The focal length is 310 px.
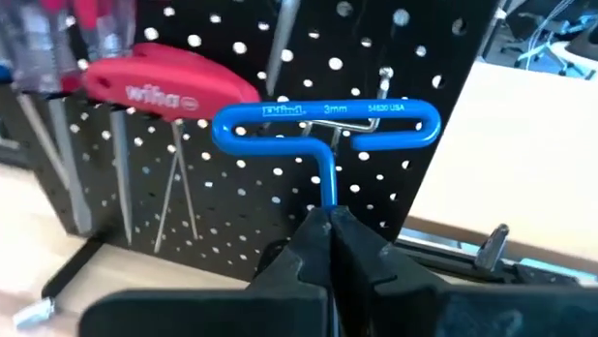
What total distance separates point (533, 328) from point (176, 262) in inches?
12.32

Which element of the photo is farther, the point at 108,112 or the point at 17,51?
the point at 108,112

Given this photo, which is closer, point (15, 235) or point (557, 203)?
point (15, 235)

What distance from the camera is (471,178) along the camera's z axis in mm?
487

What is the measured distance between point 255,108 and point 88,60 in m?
0.112

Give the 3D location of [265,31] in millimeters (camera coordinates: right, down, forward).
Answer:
(-17, -68, 155)

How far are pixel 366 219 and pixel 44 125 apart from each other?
0.230 meters

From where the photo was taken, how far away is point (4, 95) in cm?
21.5

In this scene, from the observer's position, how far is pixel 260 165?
20.7cm

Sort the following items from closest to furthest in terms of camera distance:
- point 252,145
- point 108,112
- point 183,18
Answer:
point 252,145 < point 183,18 < point 108,112

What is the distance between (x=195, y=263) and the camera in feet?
0.968

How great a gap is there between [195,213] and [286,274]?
8.10 inches

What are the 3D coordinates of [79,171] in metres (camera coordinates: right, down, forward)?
(-0.178, 0.003, 0.251)

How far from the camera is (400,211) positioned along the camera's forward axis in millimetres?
203

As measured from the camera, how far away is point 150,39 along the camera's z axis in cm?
17.0

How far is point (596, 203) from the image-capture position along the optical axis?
1.522 ft

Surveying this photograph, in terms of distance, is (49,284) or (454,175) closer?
(49,284)

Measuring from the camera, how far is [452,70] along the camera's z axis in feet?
0.491

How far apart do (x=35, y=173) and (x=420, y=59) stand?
31.2cm

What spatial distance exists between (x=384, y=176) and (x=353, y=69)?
6.9 cm

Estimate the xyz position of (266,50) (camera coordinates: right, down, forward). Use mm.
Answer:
(-17, -60, 160)

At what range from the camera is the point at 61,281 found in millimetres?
288

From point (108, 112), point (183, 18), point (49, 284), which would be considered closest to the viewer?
point (183, 18)
